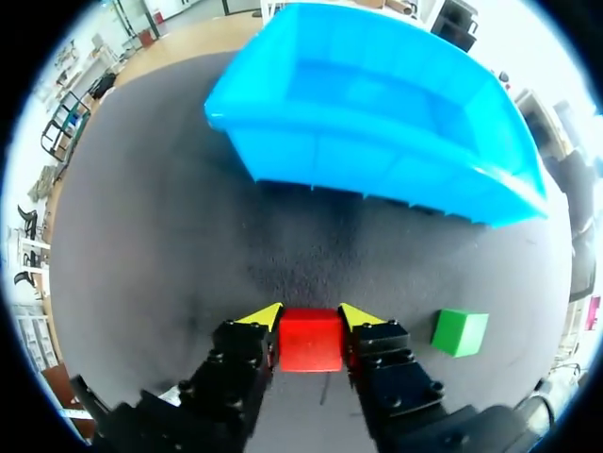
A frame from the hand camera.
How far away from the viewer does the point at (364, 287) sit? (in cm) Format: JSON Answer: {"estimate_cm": 12}
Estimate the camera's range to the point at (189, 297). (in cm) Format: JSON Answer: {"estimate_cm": 11}
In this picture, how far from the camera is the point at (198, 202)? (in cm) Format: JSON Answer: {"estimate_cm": 12}
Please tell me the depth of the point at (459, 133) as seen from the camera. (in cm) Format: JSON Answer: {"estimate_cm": 14}
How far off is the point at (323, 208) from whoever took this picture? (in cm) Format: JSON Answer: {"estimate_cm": 13}
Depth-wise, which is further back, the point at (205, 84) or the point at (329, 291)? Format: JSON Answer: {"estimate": "point at (205, 84)"}
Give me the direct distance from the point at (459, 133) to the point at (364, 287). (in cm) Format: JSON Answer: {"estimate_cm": 18}
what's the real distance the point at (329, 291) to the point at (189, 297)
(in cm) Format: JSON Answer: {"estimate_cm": 9}
